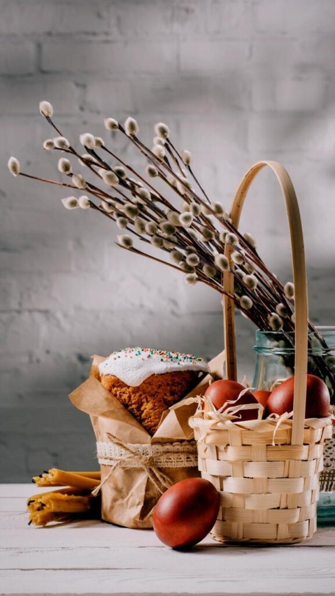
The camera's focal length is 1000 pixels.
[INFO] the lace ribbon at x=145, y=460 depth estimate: 76.5cm
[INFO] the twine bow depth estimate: 76.9cm
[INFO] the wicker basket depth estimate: 70.0cm
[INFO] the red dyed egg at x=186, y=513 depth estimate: 68.9cm
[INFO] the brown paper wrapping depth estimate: 76.9cm
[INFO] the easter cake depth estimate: 77.9cm
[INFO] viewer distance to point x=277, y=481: 70.4cm
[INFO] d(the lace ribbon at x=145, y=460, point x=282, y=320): 15.0cm
